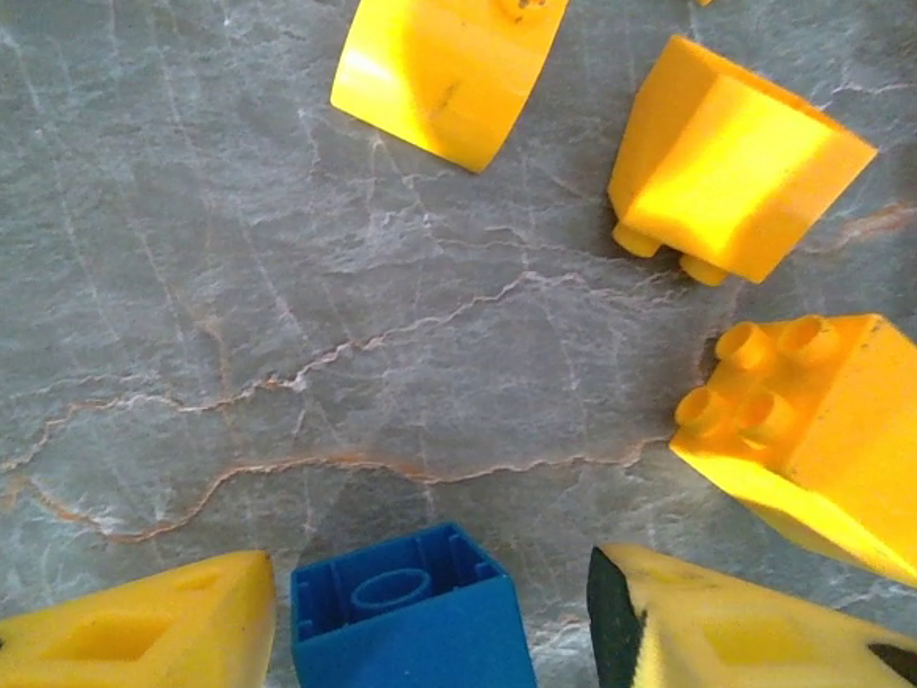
Query: With image rows numbered from the top starting at zero, is the row number of the yellow bricks smaller than that of the blue brick seen at (405, 640)?
a: no
b: yes
Result: b
Query: If this photo were rotated 90 degrees counterclockwise, would the yellow bricks be above or below the blue brick seen at (405, 640)?
a: below
b: above
Result: b
Query: In the picture, is moving to the yellow bricks from the centre a move towards or away from the left edge?
a: towards
b: away from
Result: b
Query: With y measured upward from the image's bottom edge, which of the blue brick seen at (405, 640) or the yellow bricks comes first when sorting by y descending?
a: the blue brick
b: the yellow bricks
Result: b
